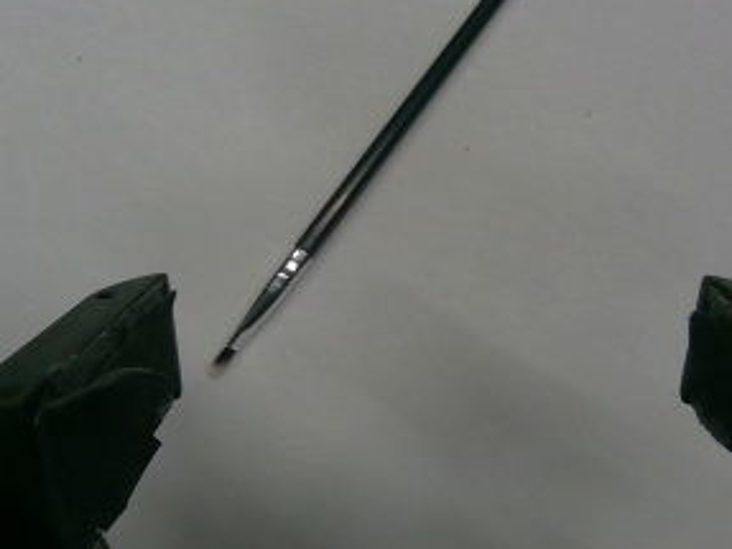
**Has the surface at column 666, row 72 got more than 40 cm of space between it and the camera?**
no

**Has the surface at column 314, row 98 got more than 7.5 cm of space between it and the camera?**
yes

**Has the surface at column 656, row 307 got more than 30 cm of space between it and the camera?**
no

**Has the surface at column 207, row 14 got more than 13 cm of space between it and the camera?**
yes

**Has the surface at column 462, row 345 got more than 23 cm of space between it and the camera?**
no

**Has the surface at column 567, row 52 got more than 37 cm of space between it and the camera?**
no

